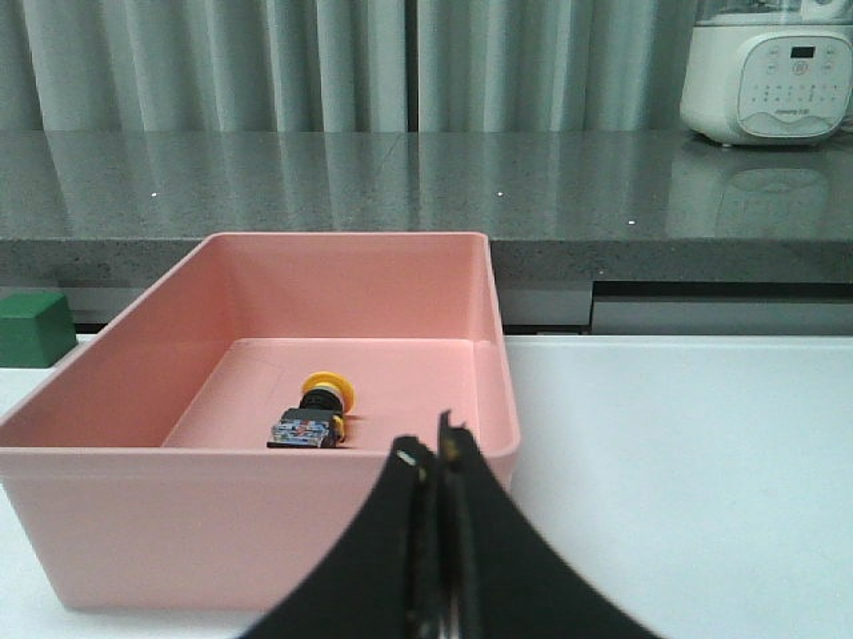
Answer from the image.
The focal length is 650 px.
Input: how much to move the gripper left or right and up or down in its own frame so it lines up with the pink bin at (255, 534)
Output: 8.1 cm left; 13.4 cm down
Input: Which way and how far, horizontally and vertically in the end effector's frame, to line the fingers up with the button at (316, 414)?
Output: 7.4 cm left; 14.7 cm down
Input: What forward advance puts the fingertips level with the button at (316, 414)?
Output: 27.7 cm
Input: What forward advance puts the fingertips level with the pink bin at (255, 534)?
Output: 14.7 cm
